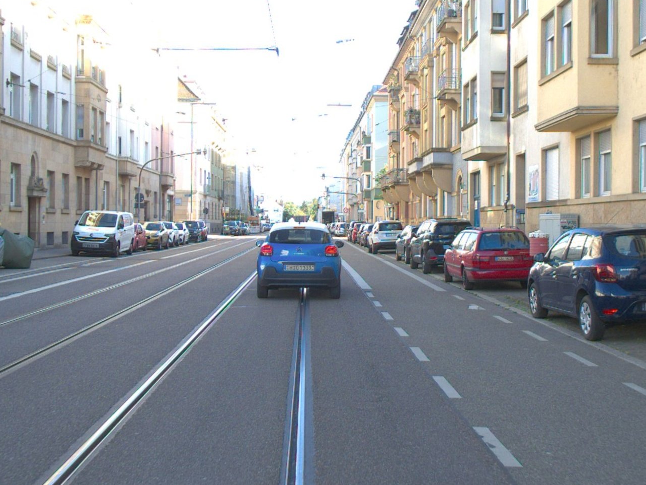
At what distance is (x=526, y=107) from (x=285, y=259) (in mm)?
15525

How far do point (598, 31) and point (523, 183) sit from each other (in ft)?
25.0

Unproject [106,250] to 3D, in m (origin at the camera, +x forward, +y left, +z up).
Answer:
(35.42, 9.40, -0.32)

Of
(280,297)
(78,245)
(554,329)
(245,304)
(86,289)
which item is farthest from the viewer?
(78,245)

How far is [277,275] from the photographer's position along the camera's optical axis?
15.5 meters

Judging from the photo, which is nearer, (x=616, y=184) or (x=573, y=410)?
(x=573, y=410)

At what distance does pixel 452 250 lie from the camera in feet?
70.4

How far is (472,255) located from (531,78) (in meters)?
10.9

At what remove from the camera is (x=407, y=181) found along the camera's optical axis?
200 ft

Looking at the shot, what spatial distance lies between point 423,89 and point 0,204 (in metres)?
28.2

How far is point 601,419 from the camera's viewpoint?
6655 mm

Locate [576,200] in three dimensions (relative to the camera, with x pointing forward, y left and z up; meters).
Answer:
(22.83, -7.18, 1.13)

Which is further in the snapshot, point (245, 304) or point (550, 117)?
point (550, 117)

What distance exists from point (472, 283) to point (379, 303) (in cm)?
462

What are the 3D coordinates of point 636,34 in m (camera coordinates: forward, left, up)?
(18.87, -7.38, 4.66)

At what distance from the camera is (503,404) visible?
7.05 metres

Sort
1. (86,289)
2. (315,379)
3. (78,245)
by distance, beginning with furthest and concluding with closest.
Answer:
(78,245) > (86,289) > (315,379)

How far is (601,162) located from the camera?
21.5 meters

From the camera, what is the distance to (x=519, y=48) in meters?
29.2

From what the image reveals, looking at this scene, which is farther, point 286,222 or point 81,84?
point 81,84

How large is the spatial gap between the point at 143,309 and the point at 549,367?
7670 millimetres

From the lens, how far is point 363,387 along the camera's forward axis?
7725 mm

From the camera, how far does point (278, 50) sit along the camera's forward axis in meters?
20.4
